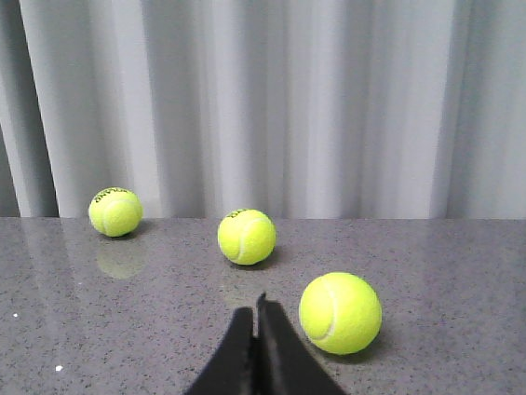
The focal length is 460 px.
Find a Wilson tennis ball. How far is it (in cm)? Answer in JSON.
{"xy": [339, 306], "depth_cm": 35.9}
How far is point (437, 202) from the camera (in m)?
0.678
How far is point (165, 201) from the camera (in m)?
0.692
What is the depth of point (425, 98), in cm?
62.9
